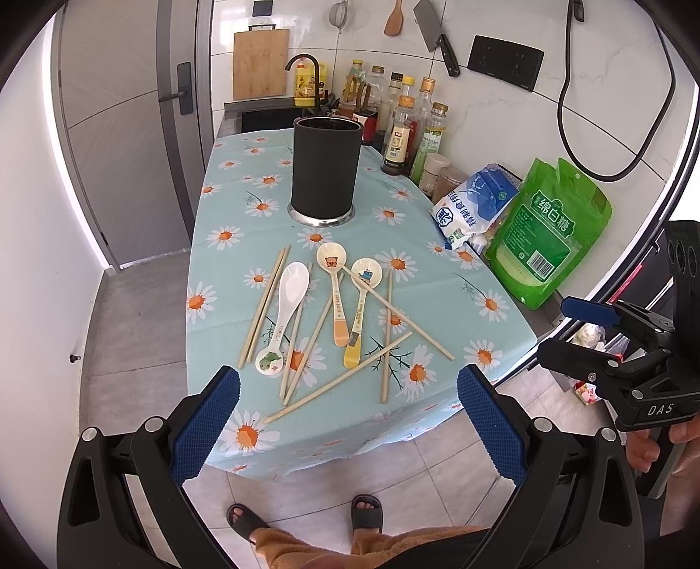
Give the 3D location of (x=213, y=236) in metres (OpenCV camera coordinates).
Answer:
(-0.225, -0.092, 0.394)

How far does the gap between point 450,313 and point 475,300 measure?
57 millimetres

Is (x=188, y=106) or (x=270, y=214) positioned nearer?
(x=270, y=214)

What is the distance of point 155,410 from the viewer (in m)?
0.920

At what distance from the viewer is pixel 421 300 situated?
363 mm

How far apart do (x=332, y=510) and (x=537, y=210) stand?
1148 mm

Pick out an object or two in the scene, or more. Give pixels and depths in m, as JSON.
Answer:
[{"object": "yellow-handled spoon", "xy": [360, 301], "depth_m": 0.339}, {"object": "black utensil holder", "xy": [326, 168], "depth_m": 0.366}, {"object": "daisy tablecloth", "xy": [228, 262], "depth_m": 0.362}, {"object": "green bag", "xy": [548, 231], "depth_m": 0.322}, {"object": "orange-handled spoon", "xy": [334, 280], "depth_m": 0.353}, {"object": "white spoon", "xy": [287, 308], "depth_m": 0.319}]

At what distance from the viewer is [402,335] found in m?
0.323

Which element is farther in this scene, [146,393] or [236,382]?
[146,393]

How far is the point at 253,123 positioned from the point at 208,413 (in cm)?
132.7

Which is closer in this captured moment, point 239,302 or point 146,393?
point 239,302

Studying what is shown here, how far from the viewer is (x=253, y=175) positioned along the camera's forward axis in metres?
0.537

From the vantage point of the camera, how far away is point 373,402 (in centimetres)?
26.3

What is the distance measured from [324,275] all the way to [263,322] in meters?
0.110

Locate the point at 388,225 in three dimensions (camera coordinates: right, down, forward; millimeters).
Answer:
(66, -120, 466)

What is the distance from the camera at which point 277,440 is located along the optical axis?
0.737 feet

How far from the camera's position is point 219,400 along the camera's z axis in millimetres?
87

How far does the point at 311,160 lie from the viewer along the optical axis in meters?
0.357
